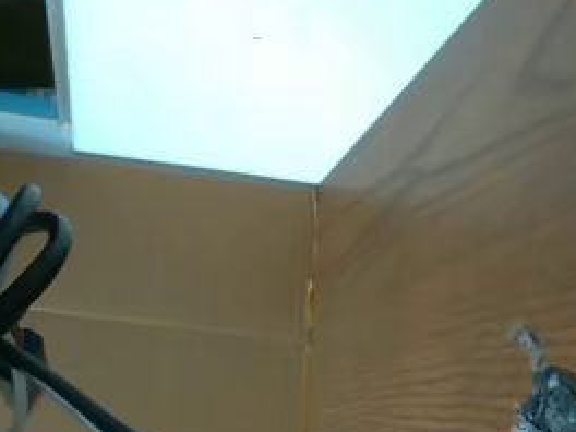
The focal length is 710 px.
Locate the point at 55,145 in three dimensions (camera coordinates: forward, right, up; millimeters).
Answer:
(952, -324, 99)

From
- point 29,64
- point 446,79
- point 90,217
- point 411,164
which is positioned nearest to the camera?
point 446,79

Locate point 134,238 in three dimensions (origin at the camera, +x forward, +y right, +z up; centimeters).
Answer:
(94.6, -20.9, -3.1)

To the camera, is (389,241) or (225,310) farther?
(225,310)

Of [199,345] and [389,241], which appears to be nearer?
[389,241]

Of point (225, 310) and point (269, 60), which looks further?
point (225, 310)

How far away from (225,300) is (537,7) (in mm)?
567

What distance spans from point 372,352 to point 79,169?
471 mm

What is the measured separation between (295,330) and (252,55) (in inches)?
16.12

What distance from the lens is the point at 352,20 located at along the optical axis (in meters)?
0.643

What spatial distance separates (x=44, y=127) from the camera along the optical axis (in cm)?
94.7

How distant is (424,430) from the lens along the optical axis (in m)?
0.609

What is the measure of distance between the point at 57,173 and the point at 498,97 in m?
0.610

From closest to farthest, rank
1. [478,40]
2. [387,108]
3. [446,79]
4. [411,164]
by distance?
[478,40]
[446,79]
[411,164]
[387,108]

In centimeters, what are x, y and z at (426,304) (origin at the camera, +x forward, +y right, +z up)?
(63.8, 11.6, -7.5)

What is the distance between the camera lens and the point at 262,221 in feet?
3.275

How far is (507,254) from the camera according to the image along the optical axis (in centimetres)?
52.0

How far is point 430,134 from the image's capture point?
672 millimetres

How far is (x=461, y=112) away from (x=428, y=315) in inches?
6.83

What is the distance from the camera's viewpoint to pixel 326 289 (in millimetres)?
921

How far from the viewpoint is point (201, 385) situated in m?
0.918

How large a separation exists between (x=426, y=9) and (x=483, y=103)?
0.103 meters

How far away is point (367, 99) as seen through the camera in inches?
30.81
